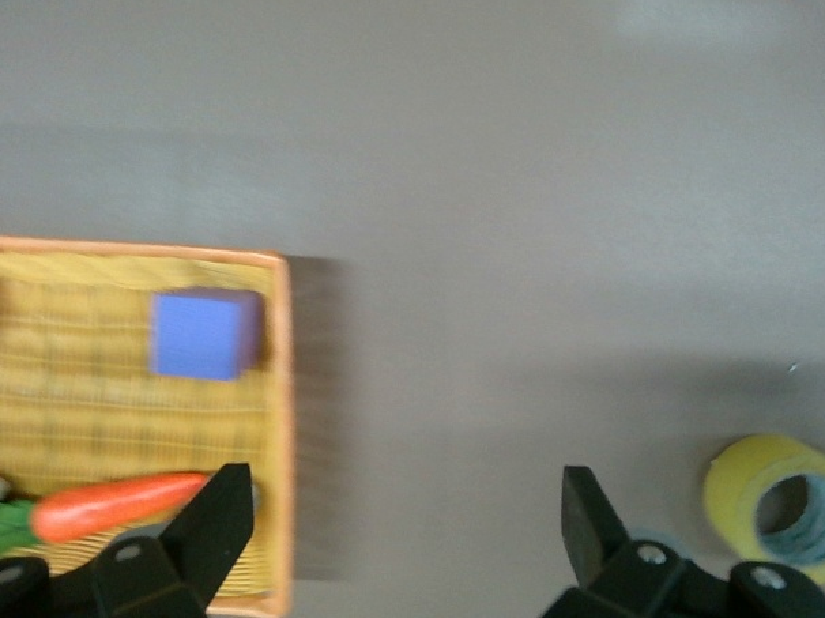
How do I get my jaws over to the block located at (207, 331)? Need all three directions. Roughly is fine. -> left: 16 centimeters / up: 2 centimeters / forward: 22 centimeters
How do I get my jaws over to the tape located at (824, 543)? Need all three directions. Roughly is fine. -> right: 32 centimeters / down: 16 centimeters / forward: 25 centimeters
